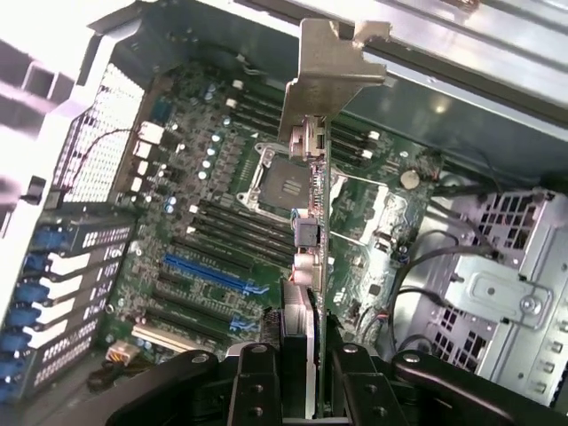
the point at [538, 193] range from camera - 305 mm.
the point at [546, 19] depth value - 377 mm.
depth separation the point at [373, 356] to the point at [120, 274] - 263 mm.
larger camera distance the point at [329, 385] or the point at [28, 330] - The point at [28, 330].
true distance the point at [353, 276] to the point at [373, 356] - 266 mm.
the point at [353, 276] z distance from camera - 373 mm.
